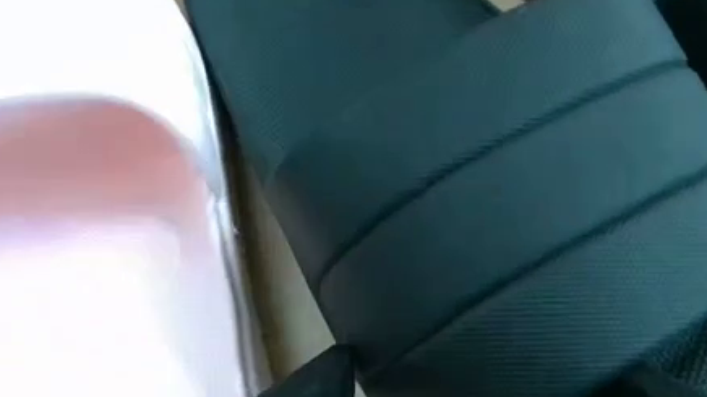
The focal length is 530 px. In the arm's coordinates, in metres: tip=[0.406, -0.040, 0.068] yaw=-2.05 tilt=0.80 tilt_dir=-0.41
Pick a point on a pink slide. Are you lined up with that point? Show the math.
Pink slide: pixel (41, 226)
Going straight down, the gripper lands at: (475, 364)
Gap right in the image ≈ -0.107 m
Gap up in the image ≈ 0.037 m
Image right, in the arm's axes = (cos(yaw), sin(yaw)) = (cos(-2.05), sin(-2.05)) = (-0.461, -0.887)
Image up, in the arm's axes = (-sin(yaw), cos(yaw)) = (0.887, -0.461)
Move = gap right × image right + gap up × image up = -0.107 × (-0.461, -0.887) + 0.037 × (0.887, -0.461) = (0.082, 0.078) m
New position = tip + move = (0.406, -0.040) + (0.082, 0.078) = (0.488, 0.038) m
Length of the move = √(0.082² + 0.078²) = 0.113 m
Lined up (within 0.02 m)? 0.113 ≥ 0.02, so no
